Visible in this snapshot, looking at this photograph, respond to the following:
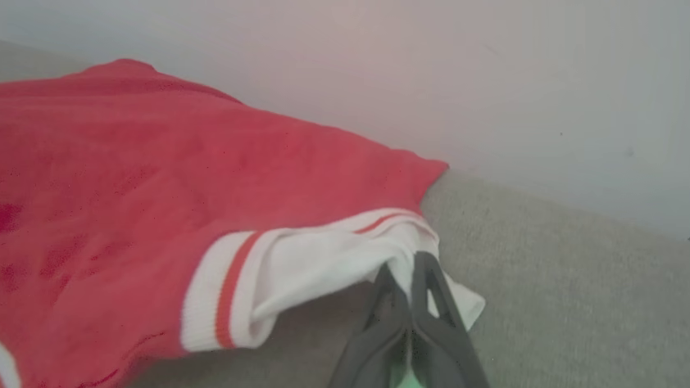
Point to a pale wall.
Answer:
(531, 24)

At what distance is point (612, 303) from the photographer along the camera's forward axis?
23.1 cm

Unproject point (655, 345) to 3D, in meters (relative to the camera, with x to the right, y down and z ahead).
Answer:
(0.183, 0.090, 0.214)

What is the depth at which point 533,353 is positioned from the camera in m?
0.213

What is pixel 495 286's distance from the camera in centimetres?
24.0

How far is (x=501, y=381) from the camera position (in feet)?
0.668

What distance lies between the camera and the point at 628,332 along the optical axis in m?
0.219

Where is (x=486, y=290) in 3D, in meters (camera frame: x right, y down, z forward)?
(0.086, 0.059, 0.239)

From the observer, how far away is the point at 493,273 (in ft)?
0.807

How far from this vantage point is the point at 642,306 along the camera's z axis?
22.9 cm

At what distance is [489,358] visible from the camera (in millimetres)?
211
